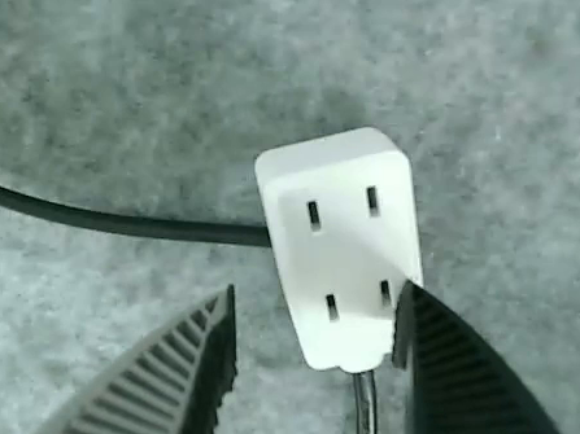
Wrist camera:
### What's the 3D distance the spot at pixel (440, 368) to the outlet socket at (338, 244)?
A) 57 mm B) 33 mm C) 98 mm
B

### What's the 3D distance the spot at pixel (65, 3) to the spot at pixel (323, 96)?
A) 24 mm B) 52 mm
B

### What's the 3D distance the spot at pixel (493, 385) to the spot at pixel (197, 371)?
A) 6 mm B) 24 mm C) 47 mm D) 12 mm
C

